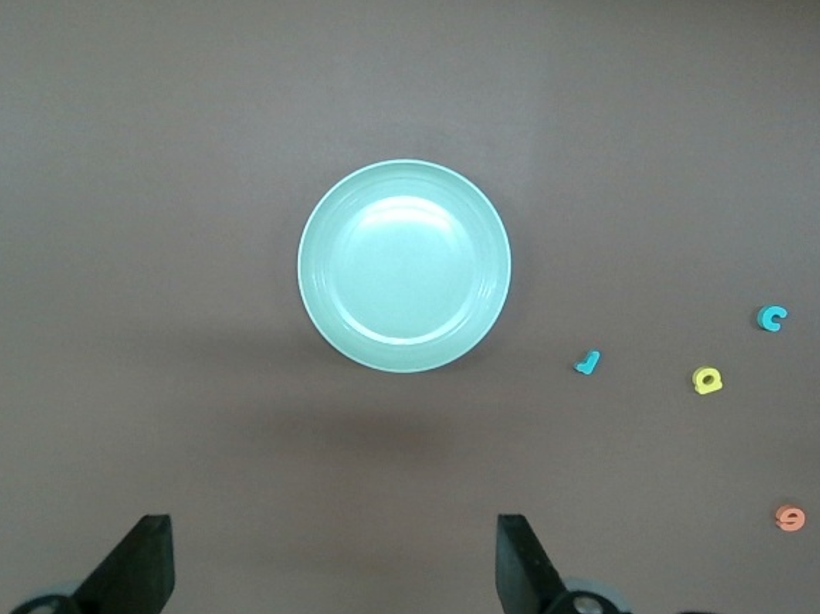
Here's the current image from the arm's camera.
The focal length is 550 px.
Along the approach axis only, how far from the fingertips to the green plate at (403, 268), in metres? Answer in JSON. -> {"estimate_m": 0.372}
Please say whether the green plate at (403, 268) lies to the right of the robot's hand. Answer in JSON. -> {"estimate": true}
